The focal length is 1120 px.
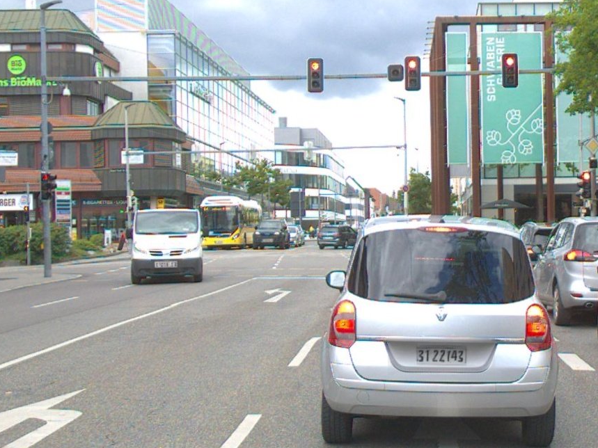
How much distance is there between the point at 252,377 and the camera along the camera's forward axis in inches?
443

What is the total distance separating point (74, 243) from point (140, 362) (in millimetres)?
56974

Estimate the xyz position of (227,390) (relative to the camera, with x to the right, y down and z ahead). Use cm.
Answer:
(-64, 144, 1033)

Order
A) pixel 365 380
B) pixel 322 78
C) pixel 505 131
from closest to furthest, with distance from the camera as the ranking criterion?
1. pixel 365 380
2. pixel 322 78
3. pixel 505 131

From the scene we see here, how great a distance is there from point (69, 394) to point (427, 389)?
158 inches

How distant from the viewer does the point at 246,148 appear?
220 ft

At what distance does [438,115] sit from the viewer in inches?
2562

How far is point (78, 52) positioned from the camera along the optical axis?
81697 millimetres

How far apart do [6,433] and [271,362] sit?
4.41m

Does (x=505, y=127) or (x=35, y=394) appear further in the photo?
(x=505, y=127)

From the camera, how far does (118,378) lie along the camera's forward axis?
1115cm

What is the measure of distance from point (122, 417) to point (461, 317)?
9.93 ft

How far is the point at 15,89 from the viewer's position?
81340mm

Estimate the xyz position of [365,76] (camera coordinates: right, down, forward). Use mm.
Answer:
(2084, -4468, 35617)

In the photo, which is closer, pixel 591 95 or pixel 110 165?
pixel 591 95

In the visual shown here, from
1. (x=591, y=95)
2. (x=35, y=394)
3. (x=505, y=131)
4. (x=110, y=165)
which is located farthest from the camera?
(x=110, y=165)

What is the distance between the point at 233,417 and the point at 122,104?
6868cm

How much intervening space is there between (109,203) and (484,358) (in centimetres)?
6979

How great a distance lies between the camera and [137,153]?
7464cm

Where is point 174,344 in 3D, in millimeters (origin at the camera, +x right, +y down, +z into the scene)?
(-1533, 1425, 14258)

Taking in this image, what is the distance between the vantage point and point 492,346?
24.3 ft

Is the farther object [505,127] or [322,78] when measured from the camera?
[505,127]

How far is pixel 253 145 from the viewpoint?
66.9 m
